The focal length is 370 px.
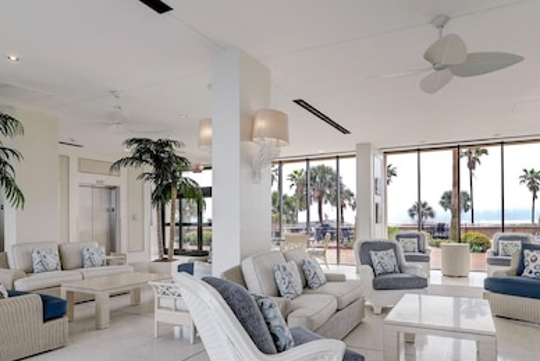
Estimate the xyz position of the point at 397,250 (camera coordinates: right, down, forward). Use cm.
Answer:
(187, 103, 528)

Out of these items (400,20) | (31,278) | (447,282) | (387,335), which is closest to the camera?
(387,335)

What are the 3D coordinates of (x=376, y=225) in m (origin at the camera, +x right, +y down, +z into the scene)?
(2.59, 1.10, 8.80)

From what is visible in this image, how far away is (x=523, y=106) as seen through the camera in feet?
18.6

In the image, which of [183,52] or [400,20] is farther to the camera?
[183,52]

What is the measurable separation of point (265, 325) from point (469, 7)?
2.93m

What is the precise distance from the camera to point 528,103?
18.1ft

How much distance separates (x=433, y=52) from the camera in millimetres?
2961

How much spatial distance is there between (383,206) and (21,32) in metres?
7.80

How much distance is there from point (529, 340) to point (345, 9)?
3.58 meters

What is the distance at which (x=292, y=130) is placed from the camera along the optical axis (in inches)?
286

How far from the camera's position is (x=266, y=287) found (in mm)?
3486

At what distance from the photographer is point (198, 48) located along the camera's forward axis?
392cm

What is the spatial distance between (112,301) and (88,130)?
3.37 metres

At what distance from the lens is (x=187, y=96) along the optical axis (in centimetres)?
541

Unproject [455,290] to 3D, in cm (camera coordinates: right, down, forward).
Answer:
(314, 186, 596)

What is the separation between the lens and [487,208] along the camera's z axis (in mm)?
8928

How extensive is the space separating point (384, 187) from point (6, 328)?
8.13 metres

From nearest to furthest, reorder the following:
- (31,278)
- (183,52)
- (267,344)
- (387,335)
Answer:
1. (267,344)
2. (387,335)
3. (183,52)
4. (31,278)

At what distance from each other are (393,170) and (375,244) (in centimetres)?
555

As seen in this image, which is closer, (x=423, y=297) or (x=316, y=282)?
(x=423, y=297)

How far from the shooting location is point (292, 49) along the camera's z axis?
392 cm

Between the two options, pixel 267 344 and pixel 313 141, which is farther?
pixel 313 141
